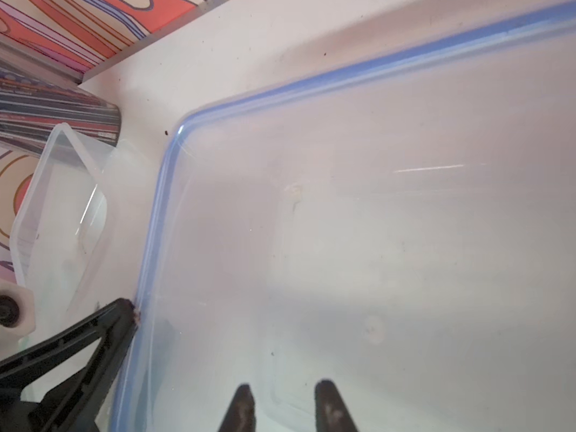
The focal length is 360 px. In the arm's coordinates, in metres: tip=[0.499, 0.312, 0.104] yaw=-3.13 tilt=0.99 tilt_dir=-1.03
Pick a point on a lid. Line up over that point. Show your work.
Lid: pixel (501, 225)
Where the gripper would land: (412, 377)
Offset right in the image ≈ 0.047 m
Offset up in the image ≈ 0.058 m
Image right, in the arm's axes = (cos(yaw), sin(yaw)) = (cos(-3.13), sin(-3.13)) = (-1.000, -0.012)
Image up, in the arm's axes = (-sin(yaw), cos(yaw)) = (0.012, -1.000)
Move = offset right × image right + offset up × image up = 0.047 × (-1.000, -0.012) + 0.058 × (0.012, -1.000) = (-0.046, -0.059) m
New position = tip + move = (0.499, 0.312) + (-0.046, -0.059) = (0.453, 0.253) m
Distance to move = √((-0.046)² + (-0.059)²) = 0.075 m
Lined up before the move (within 0.02 m)? 0.075 ≥ 0.02, so no
